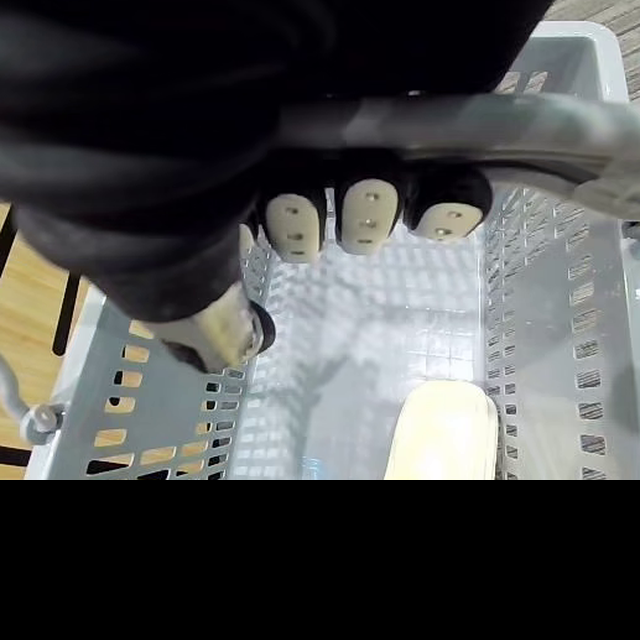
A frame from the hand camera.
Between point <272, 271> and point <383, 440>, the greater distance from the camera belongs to point <272, 271>.
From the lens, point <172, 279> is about three inches away.
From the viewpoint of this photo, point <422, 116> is three inches away.
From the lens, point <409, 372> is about twelve inches away.
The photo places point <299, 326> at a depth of thirteen inches.
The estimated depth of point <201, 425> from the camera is ten inches.
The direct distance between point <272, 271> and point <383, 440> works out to seven inches.
